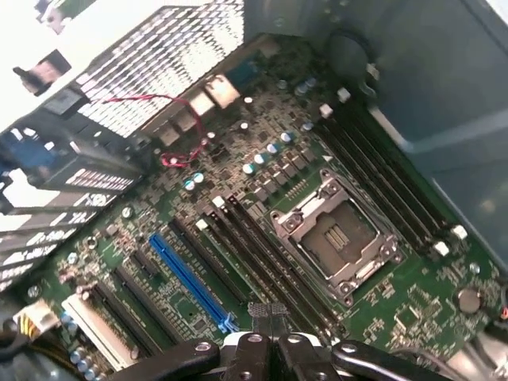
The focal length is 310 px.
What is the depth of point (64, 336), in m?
0.26
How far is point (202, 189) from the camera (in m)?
0.27
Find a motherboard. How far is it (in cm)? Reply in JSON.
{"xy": [300, 225], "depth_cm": 25.7}
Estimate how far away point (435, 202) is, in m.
0.27
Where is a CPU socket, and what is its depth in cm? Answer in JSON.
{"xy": [339, 238], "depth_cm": 26.7}
